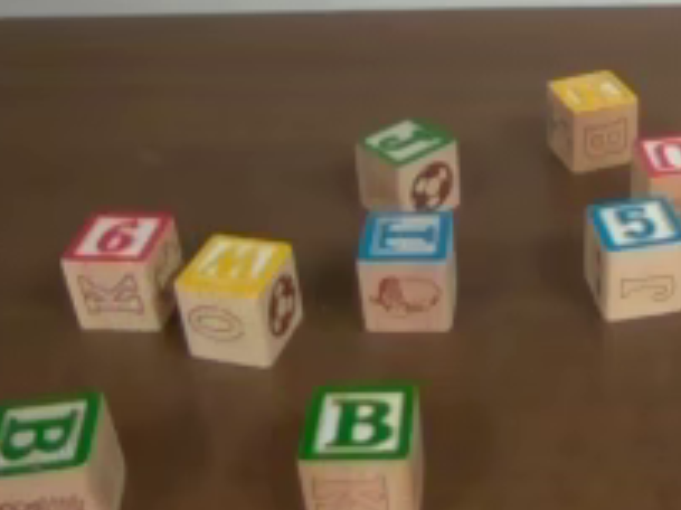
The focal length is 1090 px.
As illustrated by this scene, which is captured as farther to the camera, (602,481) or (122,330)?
(122,330)

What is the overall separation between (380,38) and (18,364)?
10.98 inches

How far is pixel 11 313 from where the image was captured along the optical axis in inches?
16.69

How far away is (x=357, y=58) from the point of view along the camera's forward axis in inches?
22.46

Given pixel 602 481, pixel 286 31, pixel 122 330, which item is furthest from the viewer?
pixel 286 31

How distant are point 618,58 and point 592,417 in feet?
0.854

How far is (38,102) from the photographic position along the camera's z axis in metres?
0.567

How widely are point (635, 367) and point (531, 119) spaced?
178 mm

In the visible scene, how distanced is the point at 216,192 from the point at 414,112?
0.341 ft

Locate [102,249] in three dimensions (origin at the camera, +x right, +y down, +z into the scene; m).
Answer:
(-0.079, -0.002, 0.394)

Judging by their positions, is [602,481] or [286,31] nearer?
[602,481]

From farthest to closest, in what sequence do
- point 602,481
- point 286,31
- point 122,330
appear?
point 286,31 > point 122,330 > point 602,481

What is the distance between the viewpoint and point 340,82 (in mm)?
550

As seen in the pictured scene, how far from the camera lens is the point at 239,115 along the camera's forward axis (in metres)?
0.534

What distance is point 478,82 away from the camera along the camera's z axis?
1.753 feet

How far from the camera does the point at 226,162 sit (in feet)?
1.634

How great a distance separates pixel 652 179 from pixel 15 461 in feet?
0.754

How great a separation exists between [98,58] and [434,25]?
0.589 ft

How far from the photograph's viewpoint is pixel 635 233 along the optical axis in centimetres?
36.2

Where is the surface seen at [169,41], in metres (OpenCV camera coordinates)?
(-0.090, -0.117, 0.615)

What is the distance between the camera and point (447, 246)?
371mm

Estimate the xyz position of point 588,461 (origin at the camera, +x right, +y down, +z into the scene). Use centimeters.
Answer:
(7.5, 6.2, 32.4)
